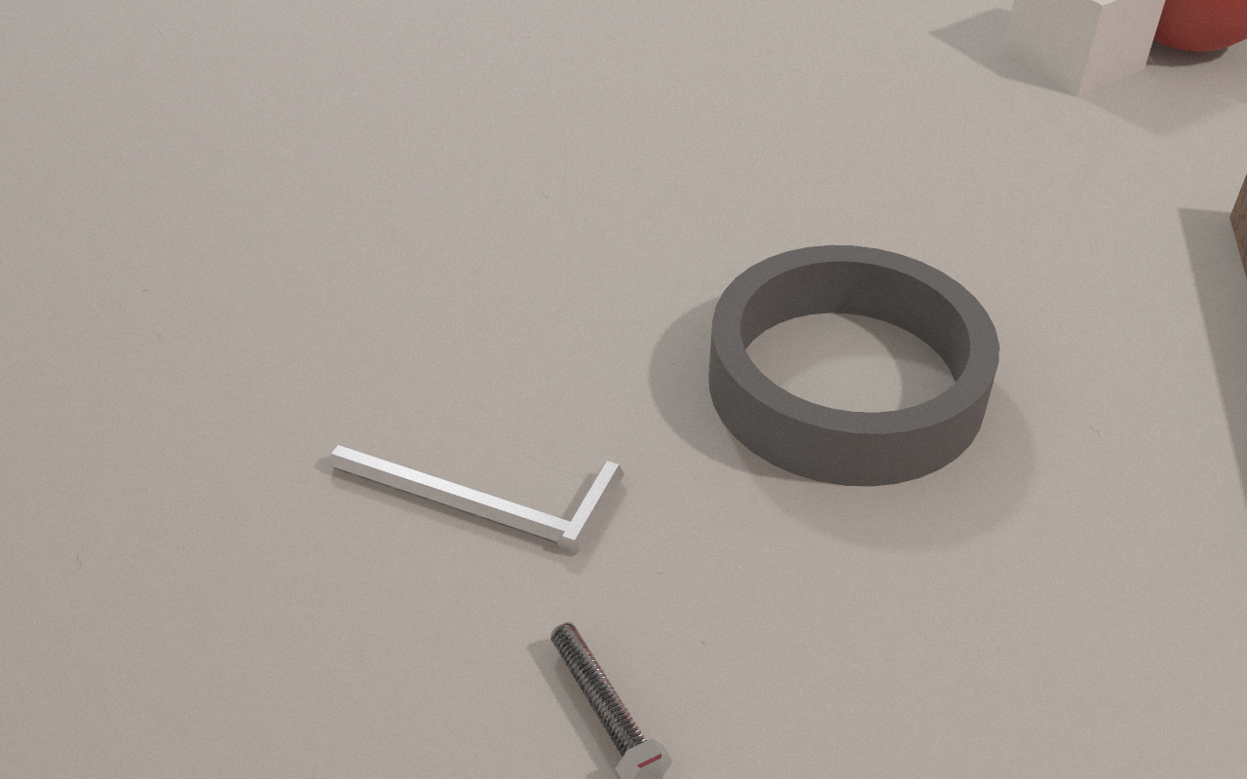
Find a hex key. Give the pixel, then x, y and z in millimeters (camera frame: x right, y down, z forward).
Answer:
[486, 503], at (-42, 35, 410)

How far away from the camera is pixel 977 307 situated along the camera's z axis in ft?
1.483

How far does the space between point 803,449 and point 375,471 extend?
13.5 cm

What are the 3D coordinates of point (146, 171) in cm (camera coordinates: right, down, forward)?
(-19.7, -9.0, 55.0)

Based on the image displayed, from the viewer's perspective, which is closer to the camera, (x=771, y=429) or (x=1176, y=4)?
(x=771, y=429)

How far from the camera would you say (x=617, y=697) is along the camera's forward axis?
35.9 centimetres

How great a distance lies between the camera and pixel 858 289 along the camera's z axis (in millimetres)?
478

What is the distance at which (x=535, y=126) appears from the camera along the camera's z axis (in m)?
0.576

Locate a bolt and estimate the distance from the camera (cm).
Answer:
(610, 709), 35.4 cm

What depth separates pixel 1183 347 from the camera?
0.474m

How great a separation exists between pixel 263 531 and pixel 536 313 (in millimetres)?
131

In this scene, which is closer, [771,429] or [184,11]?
[771,429]

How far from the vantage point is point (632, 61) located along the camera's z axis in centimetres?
61.6

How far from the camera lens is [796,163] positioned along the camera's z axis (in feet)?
1.826

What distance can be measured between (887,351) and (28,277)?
32.0 centimetres

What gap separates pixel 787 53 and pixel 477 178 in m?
0.171

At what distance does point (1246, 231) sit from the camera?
507 millimetres

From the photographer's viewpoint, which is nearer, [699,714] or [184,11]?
[699,714]

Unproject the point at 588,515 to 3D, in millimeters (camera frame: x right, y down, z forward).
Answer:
(-11, 39, 406)
